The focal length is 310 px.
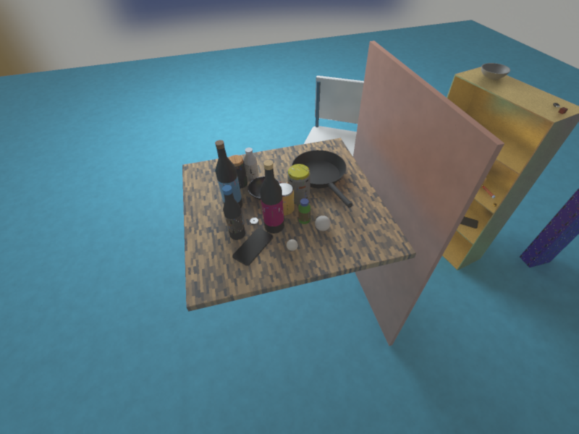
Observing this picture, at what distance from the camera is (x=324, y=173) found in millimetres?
1403

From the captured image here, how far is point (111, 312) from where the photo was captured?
1947 mm

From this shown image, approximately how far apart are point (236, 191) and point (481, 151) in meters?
0.806

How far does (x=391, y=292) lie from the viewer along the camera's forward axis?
158.1cm

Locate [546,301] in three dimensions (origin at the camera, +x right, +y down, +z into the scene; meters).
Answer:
(1.572, 0.515, 1.917)

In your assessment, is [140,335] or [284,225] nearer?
[284,225]

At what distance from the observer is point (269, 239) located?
115.0 centimetres

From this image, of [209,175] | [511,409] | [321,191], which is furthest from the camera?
[511,409]

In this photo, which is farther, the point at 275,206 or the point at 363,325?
the point at 363,325

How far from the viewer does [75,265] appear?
86.51 inches

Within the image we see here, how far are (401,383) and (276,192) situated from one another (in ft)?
4.201

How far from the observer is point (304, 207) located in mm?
1149

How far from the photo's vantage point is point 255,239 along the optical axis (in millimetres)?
1149

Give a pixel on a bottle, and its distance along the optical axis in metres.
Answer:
(250, 165), 1.320 metres

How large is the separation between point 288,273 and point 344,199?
14.19 inches

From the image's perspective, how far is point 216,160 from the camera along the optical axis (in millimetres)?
1498

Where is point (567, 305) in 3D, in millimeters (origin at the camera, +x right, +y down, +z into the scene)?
(1676, 535, 1894)

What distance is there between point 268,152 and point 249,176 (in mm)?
226
